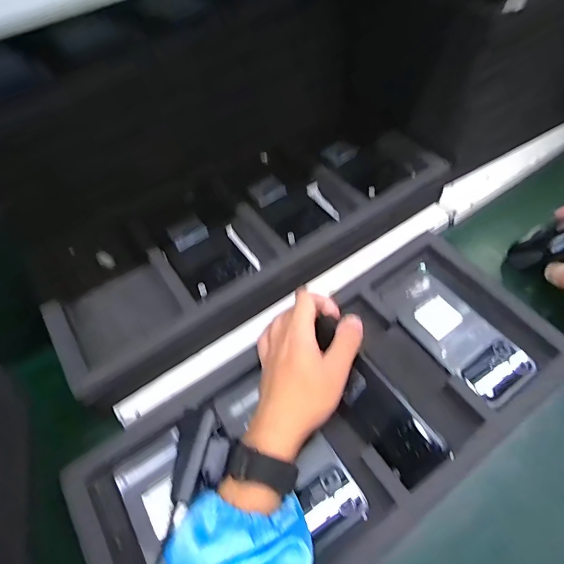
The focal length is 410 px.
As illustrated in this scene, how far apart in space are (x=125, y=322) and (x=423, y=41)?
0.472 meters

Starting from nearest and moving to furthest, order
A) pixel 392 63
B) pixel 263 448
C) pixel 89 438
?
pixel 263 448 → pixel 89 438 → pixel 392 63

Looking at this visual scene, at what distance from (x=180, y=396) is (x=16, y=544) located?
17.6cm

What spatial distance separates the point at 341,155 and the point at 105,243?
32.2cm

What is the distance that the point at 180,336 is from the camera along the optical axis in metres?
0.397

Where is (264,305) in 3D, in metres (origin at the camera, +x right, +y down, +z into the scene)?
(-0.018, 0.025, 0.423)

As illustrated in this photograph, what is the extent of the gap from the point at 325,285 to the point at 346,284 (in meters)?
0.027

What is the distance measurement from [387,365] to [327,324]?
10.3 cm

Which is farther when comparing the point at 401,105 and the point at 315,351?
the point at 401,105

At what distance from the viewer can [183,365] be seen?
43.0cm

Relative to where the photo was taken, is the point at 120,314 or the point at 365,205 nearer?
the point at 120,314

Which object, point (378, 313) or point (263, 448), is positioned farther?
point (378, 313)

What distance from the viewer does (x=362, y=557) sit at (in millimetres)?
359

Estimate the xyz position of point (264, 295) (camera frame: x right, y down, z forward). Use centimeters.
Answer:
(-1.8, 1.4, 42.4)

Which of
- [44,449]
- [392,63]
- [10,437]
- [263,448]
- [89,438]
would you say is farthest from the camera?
[392,63]

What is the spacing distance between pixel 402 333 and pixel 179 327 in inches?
9.50

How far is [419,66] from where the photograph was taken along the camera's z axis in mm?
496

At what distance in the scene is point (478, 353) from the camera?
429 mm

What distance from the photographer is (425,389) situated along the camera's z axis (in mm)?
425

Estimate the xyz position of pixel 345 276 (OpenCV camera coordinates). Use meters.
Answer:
(0.077, -0.006, 0.493)

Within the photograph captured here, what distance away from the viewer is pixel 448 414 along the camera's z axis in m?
0.404

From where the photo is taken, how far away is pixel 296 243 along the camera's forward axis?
0.459m

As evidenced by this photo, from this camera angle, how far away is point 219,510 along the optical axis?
300 millimetres
